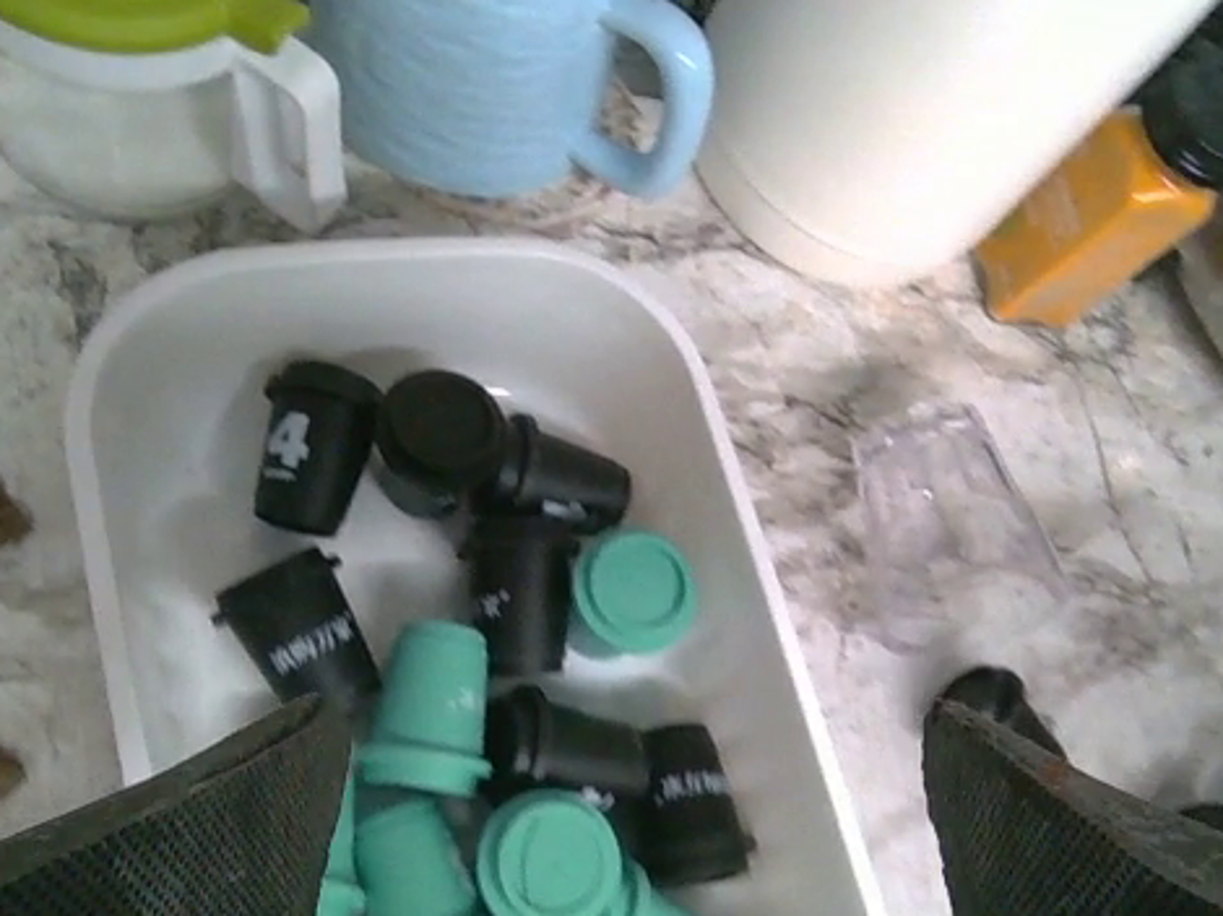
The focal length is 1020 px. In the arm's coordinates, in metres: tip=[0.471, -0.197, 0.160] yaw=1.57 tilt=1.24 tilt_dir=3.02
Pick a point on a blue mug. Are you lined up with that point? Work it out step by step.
Blue mug: pixel (477, 71)
Spot straight below the gripper: (442, 823)
Error right in the picture ≈ -0.011 m (measured in the arm's xy plane; from this camera angle, the point appears right of the landing spot)
Error up in the picture ≈ 0.213 m
Picture right, in the arm's axes = (cos(yaw), sin(yaw)) = (cos(1.57), sin(1.57)) = (0.001, 1.000)
Picture up, in the arm's axes = (-sin(yaw), cos(yaw)) = (-1.000, 0.001)
Move = error right × picture right + error up × picture up = -0.011 × (0.001, 1.000) + 0.213 × (-1.000, 0.001) = (-0.213, -0.011) m
Target = tip + move = (0.471, -0.197) + (-0.213, -0.011) = (0.258, -0.208) m
Distance to move = √((-0.213)² + (-0.011)²) = 0.213 m
Lined up (within 0.02 m)? 0.213 ≥ 0.02, so no
